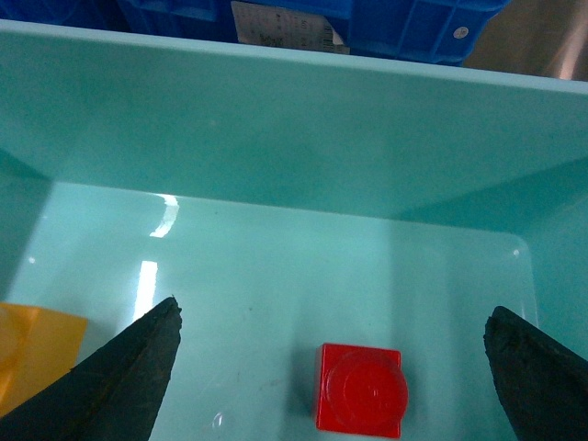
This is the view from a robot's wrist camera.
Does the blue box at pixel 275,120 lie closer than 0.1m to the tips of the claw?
Yes.
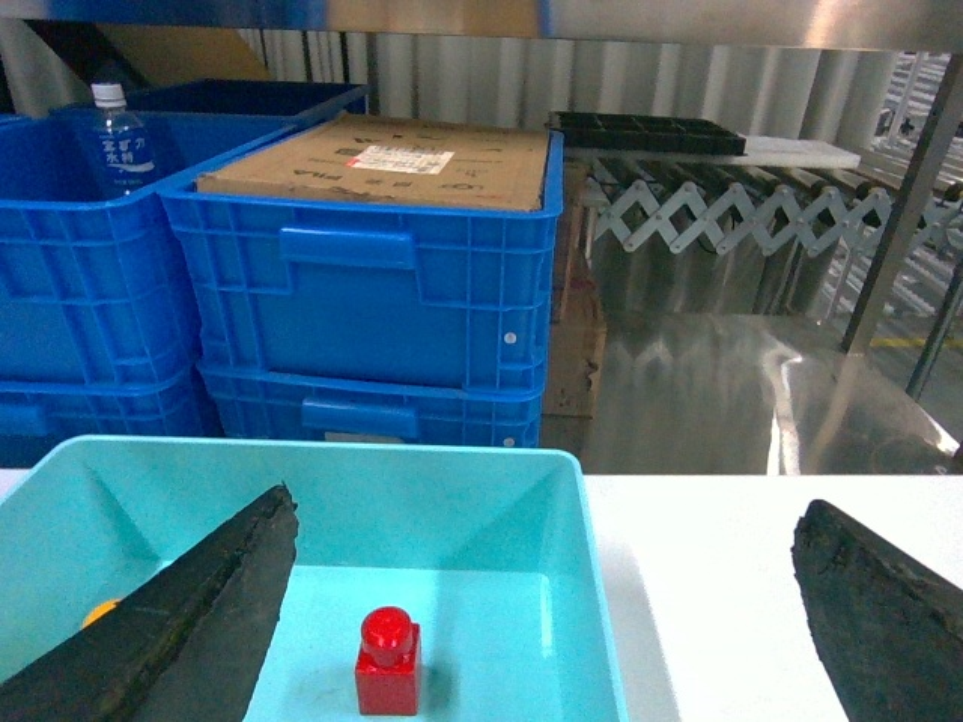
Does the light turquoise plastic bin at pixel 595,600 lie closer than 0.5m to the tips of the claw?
Yes.
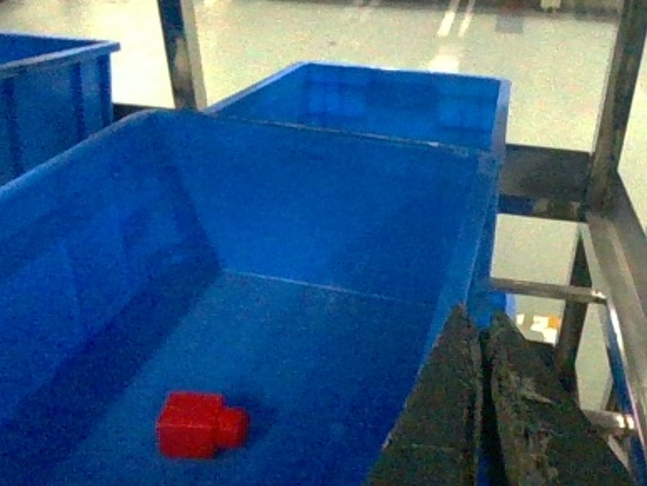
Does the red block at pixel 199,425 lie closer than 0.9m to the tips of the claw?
Yes.
